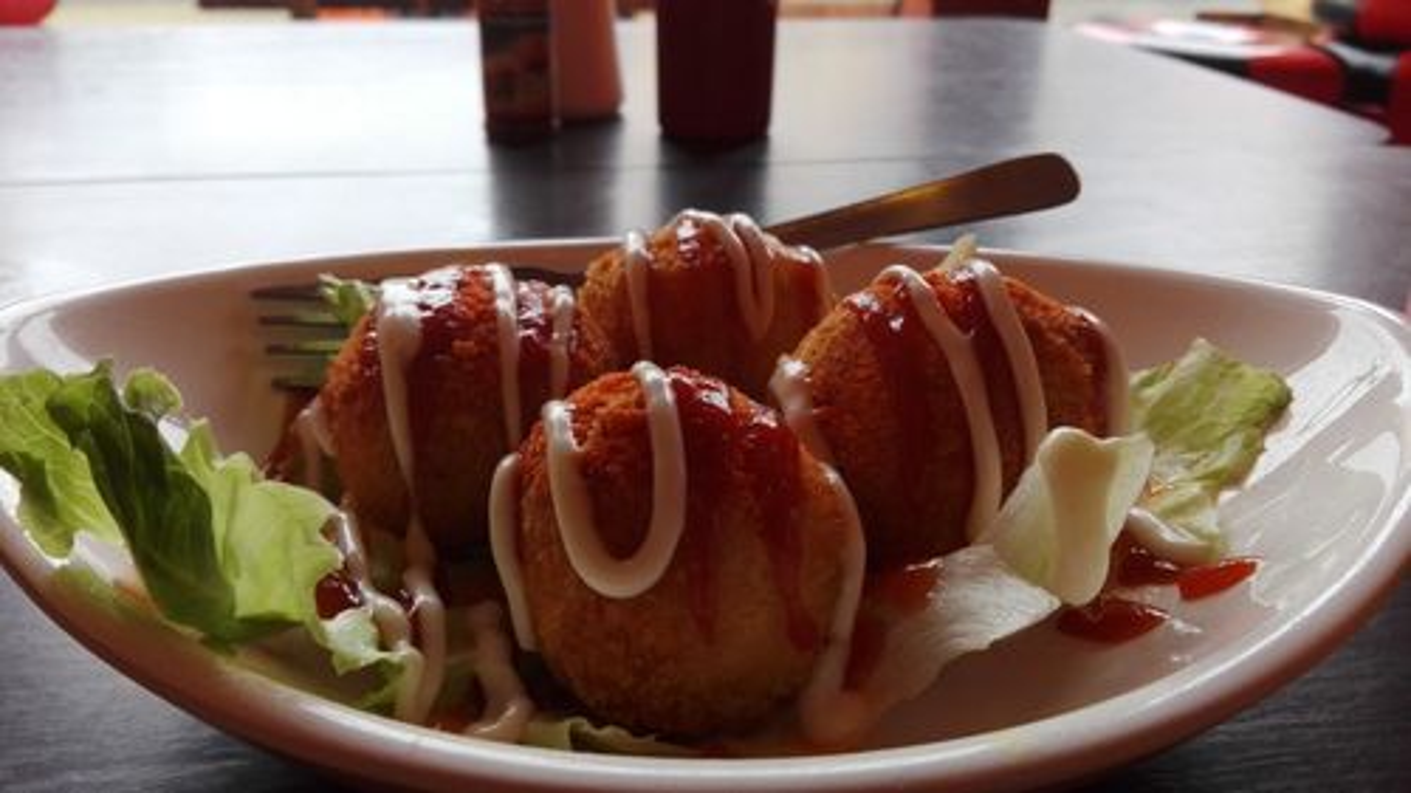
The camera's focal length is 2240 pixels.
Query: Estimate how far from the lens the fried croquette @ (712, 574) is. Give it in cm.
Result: 35.0 cm
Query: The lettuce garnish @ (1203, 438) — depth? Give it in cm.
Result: 44.2 cm
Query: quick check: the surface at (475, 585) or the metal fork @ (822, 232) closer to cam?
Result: The surface at (475, 585)
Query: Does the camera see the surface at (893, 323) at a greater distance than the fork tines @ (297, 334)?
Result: No
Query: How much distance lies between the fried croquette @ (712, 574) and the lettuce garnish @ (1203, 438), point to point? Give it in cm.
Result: 13.5 cm
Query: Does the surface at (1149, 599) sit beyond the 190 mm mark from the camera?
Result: Yes
